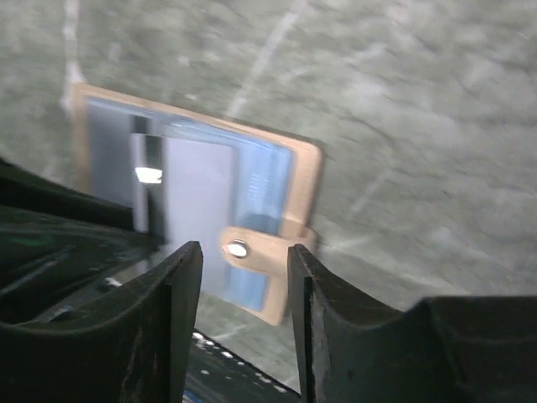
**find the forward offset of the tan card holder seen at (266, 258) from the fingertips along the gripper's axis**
0.6 in.

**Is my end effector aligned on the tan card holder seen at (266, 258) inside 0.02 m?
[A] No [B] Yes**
A

